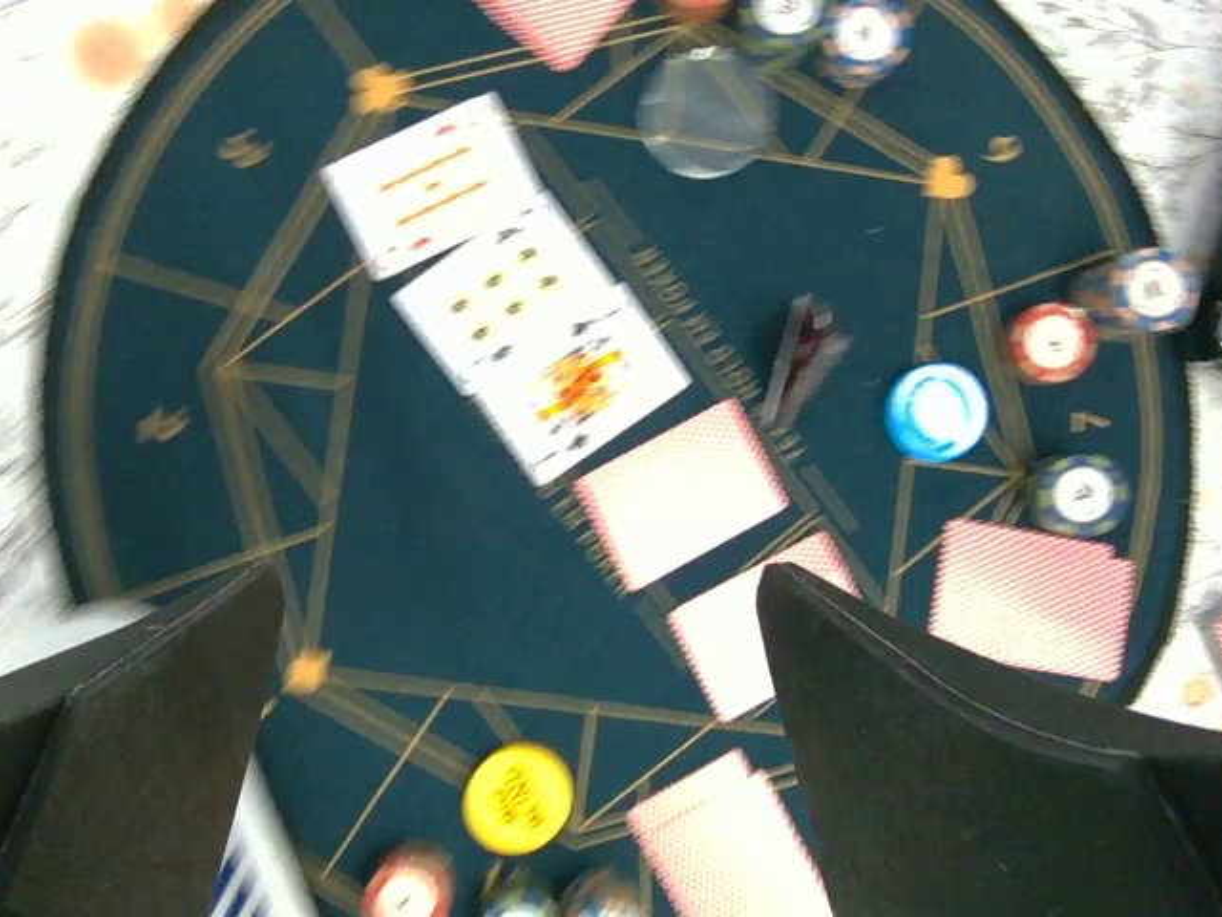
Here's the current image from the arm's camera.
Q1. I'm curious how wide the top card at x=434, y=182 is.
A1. Approximately 64 mm.

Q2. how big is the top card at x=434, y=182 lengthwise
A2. Around 97 mm long.

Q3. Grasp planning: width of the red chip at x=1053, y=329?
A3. Roughly 45 mm.

